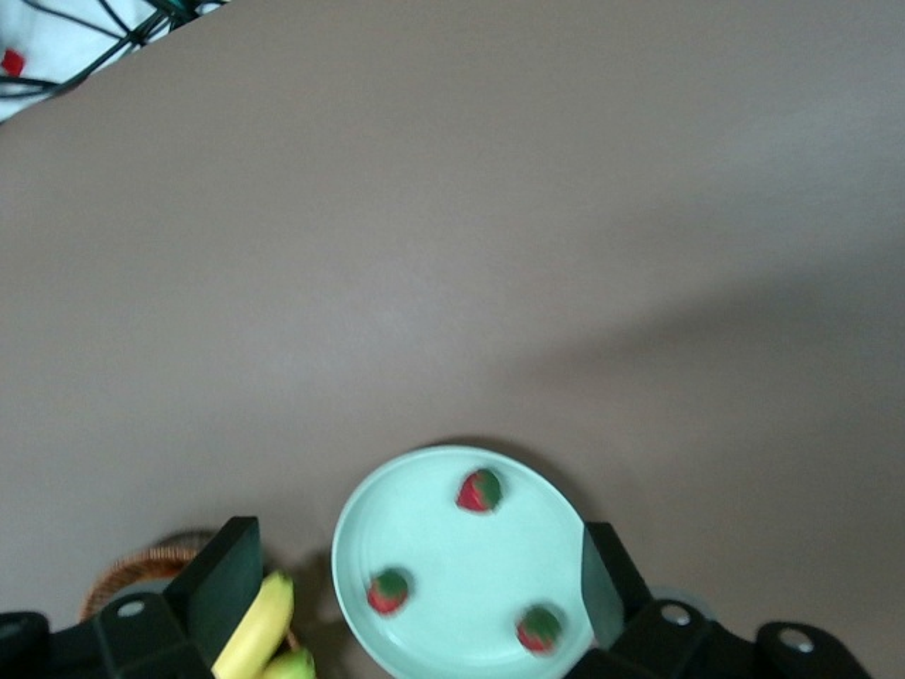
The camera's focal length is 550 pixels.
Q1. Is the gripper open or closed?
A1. It is open.

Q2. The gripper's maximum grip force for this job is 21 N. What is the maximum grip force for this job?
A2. 21 N

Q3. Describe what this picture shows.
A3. A gripper's two black jaws are seen over a grey-brown surface with three strawberries on a pale green plate, a wicker basket with a banana and another yellow-green item at the lower left, and dark cables in the top left corner.

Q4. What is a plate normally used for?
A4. A plate is normally used for holding or serving food.

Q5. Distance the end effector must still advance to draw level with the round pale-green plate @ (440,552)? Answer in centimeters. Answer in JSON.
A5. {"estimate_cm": 24.6}

